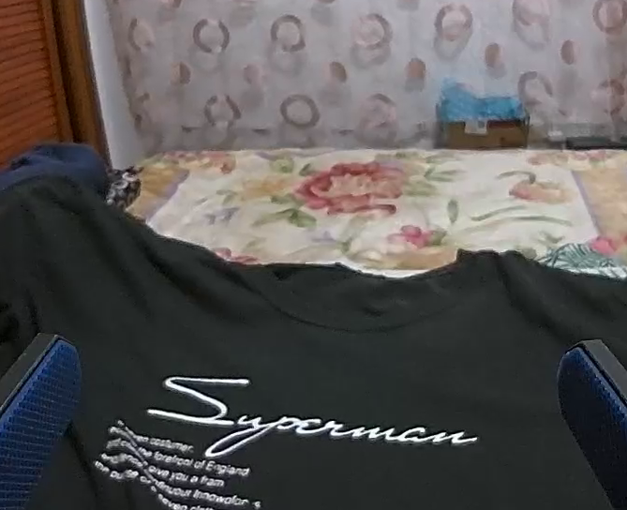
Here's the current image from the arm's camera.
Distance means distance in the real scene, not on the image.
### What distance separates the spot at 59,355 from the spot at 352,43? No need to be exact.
The distance is about 84 in.

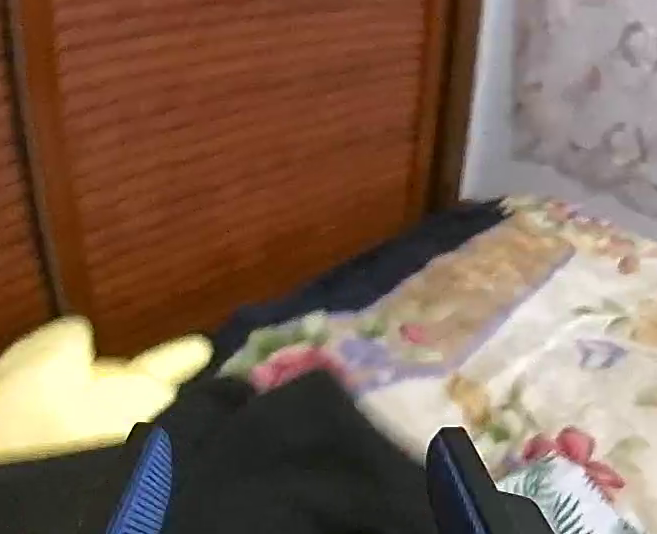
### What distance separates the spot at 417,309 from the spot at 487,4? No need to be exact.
The distance is about 54 in.

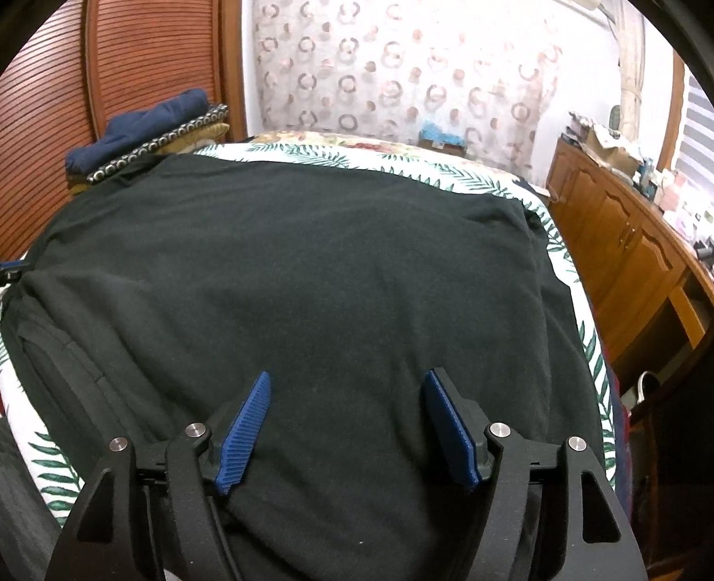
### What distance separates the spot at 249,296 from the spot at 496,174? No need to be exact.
The distance is about 54 in.

